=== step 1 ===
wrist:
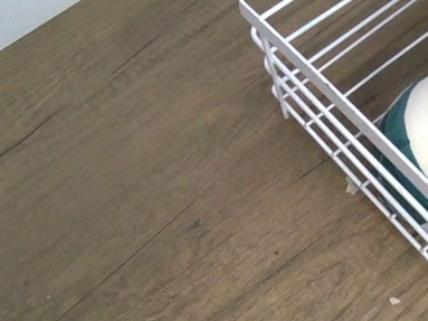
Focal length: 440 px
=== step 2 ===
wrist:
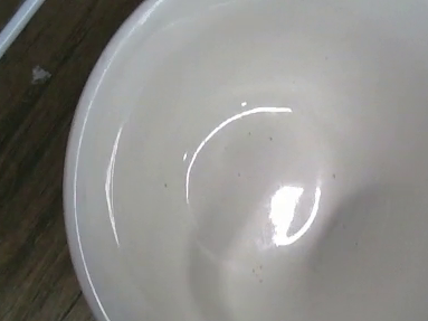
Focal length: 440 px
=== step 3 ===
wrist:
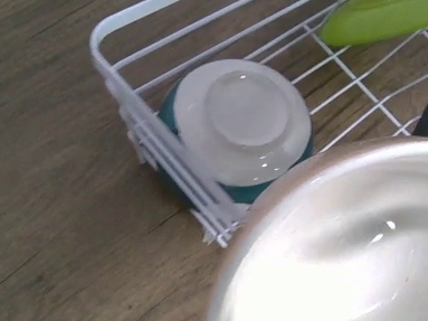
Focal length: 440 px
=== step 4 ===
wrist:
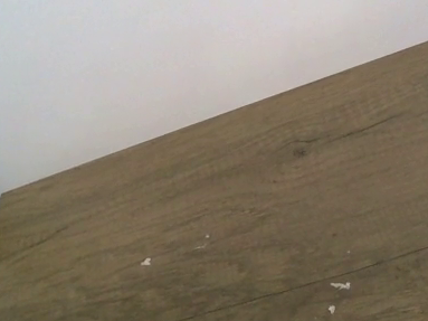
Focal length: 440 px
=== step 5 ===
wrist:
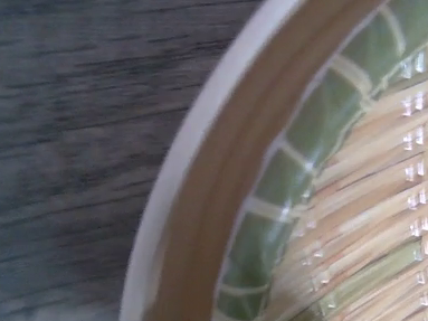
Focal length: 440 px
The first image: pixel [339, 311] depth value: 27.8 centimeters
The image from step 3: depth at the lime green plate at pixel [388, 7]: 33.5 centimeters
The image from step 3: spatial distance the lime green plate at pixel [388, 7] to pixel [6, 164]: 30.6 centimeters
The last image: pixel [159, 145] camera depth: 9.3 centimeters
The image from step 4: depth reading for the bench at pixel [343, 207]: 36.3 centimeters
